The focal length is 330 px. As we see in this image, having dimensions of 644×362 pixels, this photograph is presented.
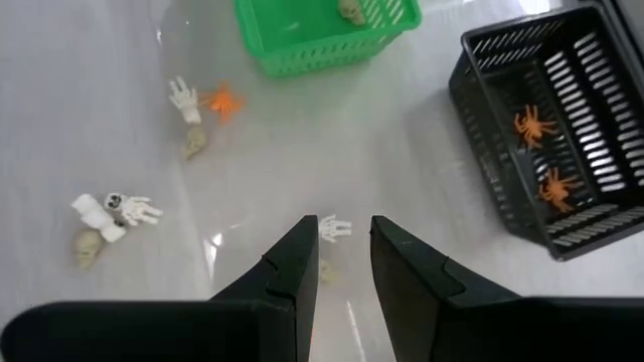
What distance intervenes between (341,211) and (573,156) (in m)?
0.194

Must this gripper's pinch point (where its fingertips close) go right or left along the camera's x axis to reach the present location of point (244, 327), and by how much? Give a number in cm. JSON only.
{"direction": "left", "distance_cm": 1.8}

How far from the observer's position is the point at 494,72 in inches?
10.52

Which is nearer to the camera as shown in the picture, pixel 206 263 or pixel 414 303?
pixel 414 303

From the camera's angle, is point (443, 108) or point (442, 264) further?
point (443, 108)

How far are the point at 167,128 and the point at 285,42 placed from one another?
0.110m

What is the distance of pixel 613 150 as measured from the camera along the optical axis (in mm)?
239

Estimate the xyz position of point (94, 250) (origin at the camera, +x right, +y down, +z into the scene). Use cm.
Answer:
(-14.4, 4.6, 20.7)

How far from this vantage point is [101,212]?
0.206 meters

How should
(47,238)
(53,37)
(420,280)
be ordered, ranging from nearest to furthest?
1. (420,280)
2. (47,238)
3. (53,37)

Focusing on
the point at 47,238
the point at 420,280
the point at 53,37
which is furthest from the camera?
the point at 53,37

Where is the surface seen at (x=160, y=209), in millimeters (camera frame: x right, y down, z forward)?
(-109, 21, 223)

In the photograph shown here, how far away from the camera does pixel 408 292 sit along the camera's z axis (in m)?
0.075

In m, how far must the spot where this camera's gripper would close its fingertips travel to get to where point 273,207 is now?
0.131

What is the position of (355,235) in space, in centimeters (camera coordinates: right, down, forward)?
(2.6, 4.0, 23.6)

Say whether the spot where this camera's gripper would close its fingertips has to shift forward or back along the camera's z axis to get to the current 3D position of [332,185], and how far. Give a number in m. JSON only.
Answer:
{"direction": "forward", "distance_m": 0.131}

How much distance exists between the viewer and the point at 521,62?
0.886 feet

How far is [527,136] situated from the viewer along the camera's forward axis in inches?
10.29

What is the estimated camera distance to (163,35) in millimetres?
246

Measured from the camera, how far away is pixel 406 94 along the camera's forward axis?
10.25 inches

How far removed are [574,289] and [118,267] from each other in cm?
33.0

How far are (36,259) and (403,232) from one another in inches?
9.44

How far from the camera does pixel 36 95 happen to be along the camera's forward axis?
0.227 m

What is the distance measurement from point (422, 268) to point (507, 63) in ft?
0.857

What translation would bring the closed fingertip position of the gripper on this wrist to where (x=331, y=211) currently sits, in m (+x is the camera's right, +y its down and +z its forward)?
(-0.002, 0.005, 0.128)

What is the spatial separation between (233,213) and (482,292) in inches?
7.49
